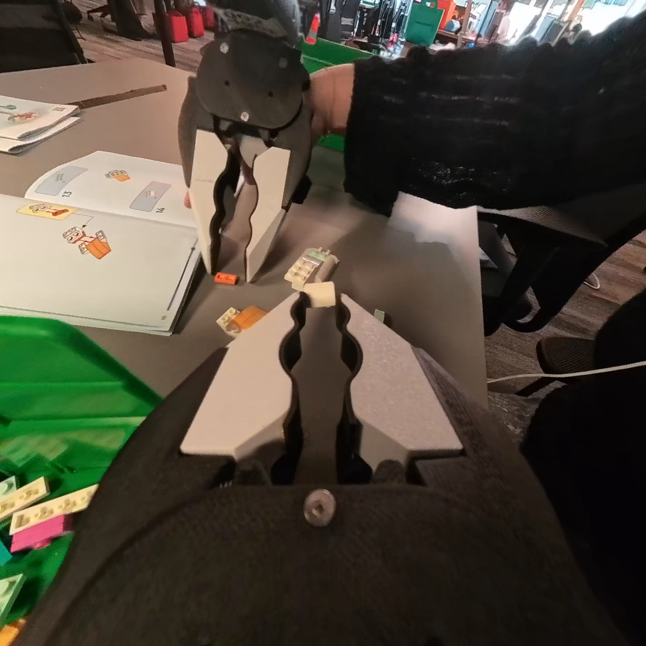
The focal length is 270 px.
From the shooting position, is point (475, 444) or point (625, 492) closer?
point (475, 444)

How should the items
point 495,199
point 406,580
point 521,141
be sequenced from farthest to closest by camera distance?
point 495,199, point 521,141, point 406,580

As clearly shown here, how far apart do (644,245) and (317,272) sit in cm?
350.5

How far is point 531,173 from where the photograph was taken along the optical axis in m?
0.235

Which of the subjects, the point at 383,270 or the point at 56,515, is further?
the point at 383,270

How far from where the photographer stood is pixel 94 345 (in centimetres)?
7.6

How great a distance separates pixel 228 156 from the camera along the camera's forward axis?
19.9 centimetres

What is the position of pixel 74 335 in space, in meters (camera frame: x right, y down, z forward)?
(-0.065, 0.003, 0.071)

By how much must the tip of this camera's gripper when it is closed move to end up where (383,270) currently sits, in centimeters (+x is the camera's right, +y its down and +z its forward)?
(6.0, -3.7, 11.9)

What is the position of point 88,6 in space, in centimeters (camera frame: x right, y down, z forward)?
(-351.6, -473.6, 406.0)

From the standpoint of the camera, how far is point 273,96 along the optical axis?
0.188m

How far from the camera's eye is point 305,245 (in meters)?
0.275

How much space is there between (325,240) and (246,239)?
0.263 feet

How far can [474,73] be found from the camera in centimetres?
21.3

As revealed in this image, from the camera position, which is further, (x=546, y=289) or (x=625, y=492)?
(x=546, y=289)

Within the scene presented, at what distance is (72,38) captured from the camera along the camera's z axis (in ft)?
4.780

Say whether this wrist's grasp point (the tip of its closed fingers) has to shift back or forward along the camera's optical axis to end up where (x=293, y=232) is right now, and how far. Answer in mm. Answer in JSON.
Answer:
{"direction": "forward", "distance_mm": 135}

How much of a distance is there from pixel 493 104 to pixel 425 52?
6.8 cm

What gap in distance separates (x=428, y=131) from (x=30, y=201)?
335 millimetres

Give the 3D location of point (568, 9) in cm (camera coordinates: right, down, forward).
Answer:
(312.3, -398.7, 344.4)

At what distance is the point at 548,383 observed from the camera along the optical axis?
0.648m

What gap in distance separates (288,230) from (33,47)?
2192mm

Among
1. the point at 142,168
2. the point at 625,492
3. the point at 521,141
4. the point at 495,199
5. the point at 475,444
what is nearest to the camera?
the point at 475,444

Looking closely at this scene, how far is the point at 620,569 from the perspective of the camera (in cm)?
15.5

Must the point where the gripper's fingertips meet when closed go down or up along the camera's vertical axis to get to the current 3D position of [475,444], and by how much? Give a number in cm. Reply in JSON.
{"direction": "down", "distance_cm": 4.4}

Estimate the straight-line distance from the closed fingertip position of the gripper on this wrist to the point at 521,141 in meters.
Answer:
0.219

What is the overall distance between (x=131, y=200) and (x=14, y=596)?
0.932ft
